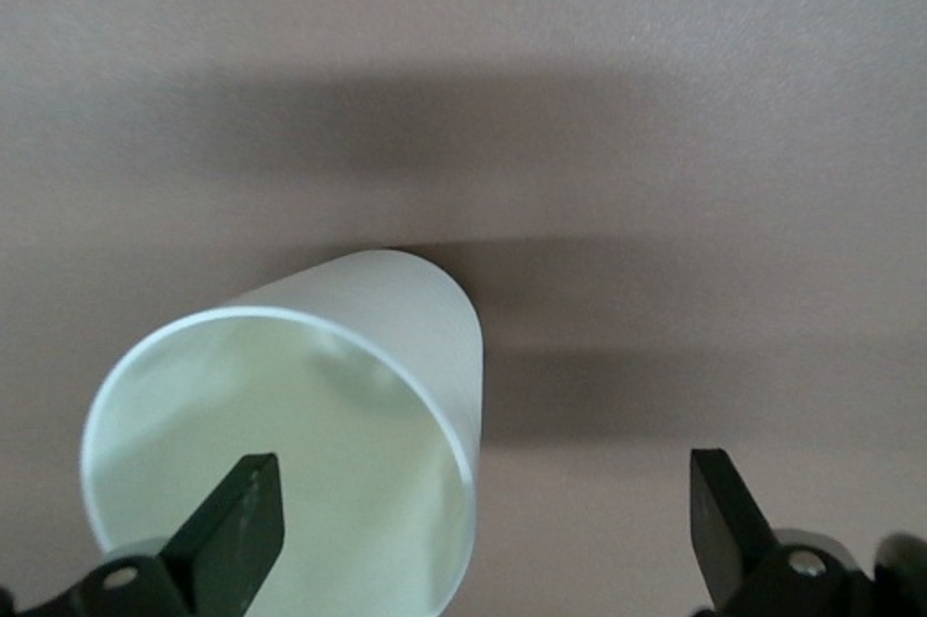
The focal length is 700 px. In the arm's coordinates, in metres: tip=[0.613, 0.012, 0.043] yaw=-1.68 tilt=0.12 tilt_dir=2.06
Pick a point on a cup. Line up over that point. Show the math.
Cup: at (340, 367)
Spot straight below the gripper: (484, 460)
Offset right in the image ≈ -0.049 m
Offset up in the image ≈ 0.005 m
Image right, in the arm's axes = (cos(yaw), sin(yaw)) = (cos(-1.68), sin(-1.68)) = (-0.109, -0.994)
Image up, in the arm's axes = (-sin(yaw), cos(yaw)) = (0.994, -0.109)
Move = offset right · image right + offset up · image up = -0.049 · (-0.109, -0.994) + 0.005 · (0.994, -0.109) = (0.010, 0.048) m
Goal = tip + move = (0.613, 0.012) + (0.010, 0.048) = (0.623, 0.060) m
Distance to move = √(0.010² + 0.048²) = 0.049 m
Lined up already (within 0.02 m)? 0.049 ≥ 0.02, so no
